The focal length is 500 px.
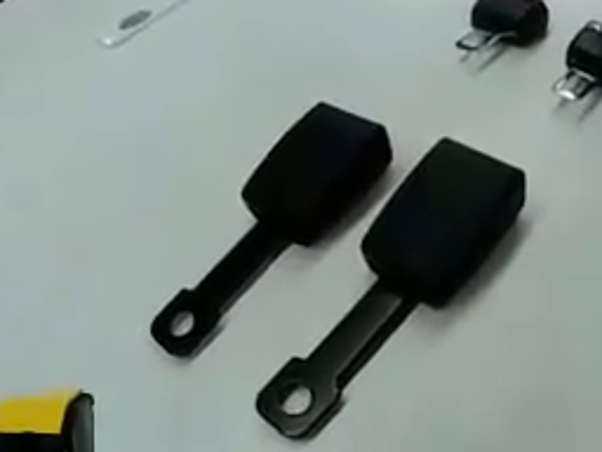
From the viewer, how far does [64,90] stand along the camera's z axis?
0.431m

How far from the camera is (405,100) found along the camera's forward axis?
1.026 feet

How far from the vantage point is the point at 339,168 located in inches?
9.84

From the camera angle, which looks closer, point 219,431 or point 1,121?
point 219,431

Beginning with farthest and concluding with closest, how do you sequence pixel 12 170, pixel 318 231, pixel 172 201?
pixel 12 170 → pixel 172 201 → pixel 318 231

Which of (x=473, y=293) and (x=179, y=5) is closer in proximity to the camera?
(x=473, y=293)

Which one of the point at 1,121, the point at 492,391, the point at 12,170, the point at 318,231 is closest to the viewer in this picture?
the point at 492,391

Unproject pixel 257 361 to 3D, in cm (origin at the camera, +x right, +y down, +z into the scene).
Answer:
(-2.1, 6.3, 22.6)

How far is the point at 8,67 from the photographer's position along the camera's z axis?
0.518 metres

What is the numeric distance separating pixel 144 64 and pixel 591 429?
0.431 meters

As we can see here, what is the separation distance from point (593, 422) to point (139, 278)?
0.237 m

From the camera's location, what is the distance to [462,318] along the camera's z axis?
21.5 cm

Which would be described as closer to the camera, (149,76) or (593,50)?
(593,50)

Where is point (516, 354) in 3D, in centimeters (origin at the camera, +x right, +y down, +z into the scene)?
(9.1, 5.8, 19.7)

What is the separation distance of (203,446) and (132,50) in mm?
379

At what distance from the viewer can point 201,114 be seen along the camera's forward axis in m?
0.353

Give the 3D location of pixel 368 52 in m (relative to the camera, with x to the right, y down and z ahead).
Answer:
(0.049, -0.130, 0.356)

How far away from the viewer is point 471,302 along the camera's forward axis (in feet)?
0.715

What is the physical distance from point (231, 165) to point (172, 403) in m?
0.152

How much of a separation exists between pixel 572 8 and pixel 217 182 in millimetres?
324

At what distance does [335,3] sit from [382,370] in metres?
0.339

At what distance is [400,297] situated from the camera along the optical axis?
0.725 ft

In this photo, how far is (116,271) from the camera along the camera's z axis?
278mm
